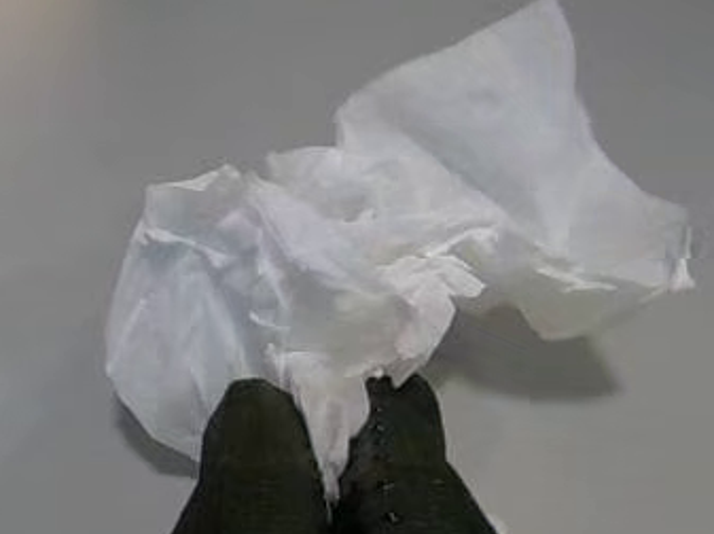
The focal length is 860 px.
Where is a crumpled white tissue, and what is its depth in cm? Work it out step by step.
Pixel: (397, 265)
Opposite edges: (122, 405), (594, 137)
Apparent size = √((594 − 122)² + (405 − 137)²) = 543 px
True size ≈ 8.1 cm
Depth = focal length × true size ÷ apparent size = 860 × 8.1 ÷ 543 = 12.8 cm
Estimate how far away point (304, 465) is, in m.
0.07
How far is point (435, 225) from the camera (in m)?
0.12
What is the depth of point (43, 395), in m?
0.13
